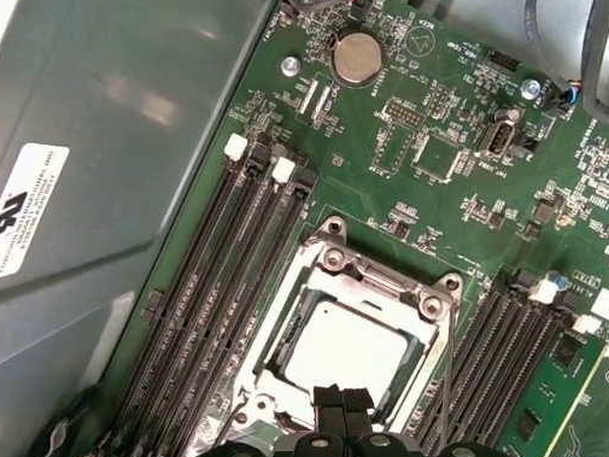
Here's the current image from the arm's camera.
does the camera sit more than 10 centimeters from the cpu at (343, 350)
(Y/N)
Y

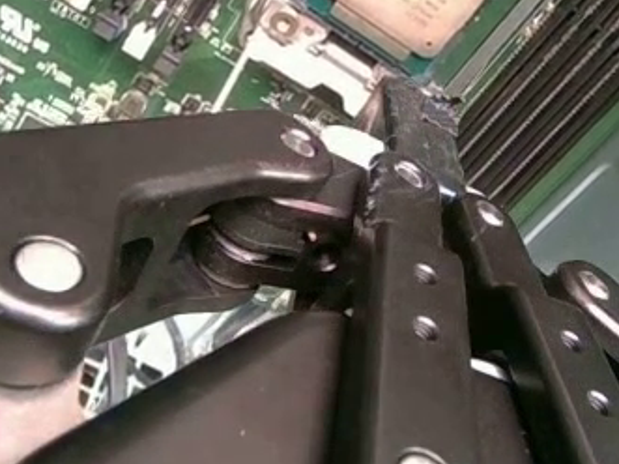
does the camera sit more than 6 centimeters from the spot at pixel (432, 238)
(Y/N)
Y

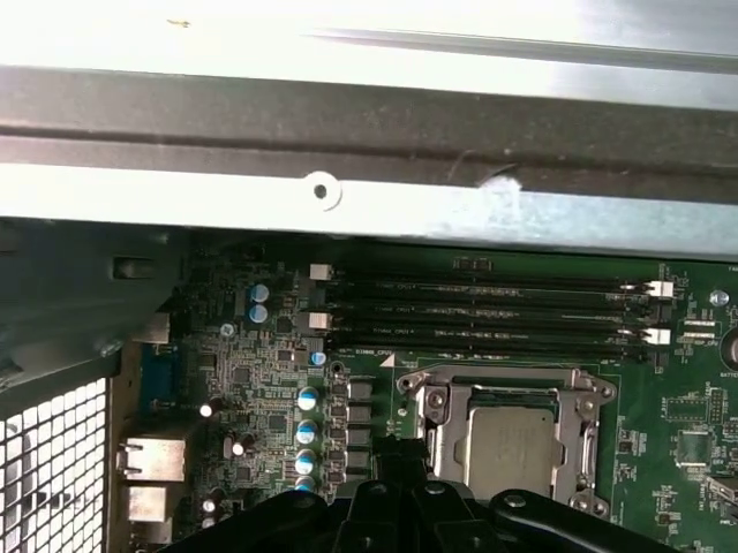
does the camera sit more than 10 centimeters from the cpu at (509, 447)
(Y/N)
Y

